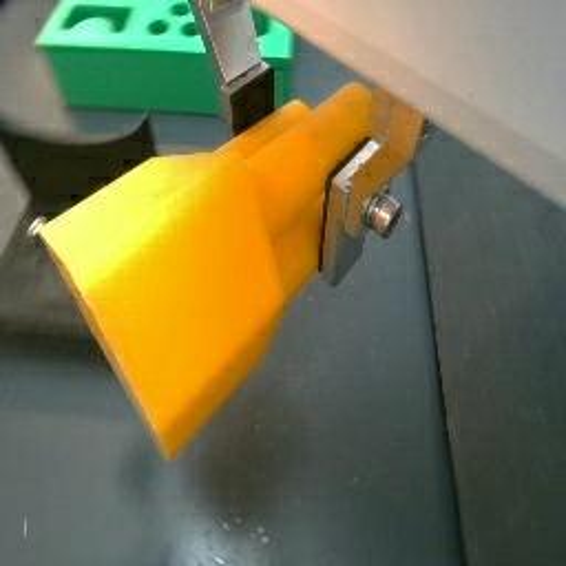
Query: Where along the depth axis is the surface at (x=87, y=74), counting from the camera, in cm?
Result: 32.5 cm.
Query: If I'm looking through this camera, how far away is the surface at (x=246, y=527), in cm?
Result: 19.3 cm.
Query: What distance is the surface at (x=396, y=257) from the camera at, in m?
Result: 0.276 m.
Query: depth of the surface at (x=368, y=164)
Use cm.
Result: 11.1 cm.
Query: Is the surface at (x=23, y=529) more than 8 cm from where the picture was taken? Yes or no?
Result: Yes.
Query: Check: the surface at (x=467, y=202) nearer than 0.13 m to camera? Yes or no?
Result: No.
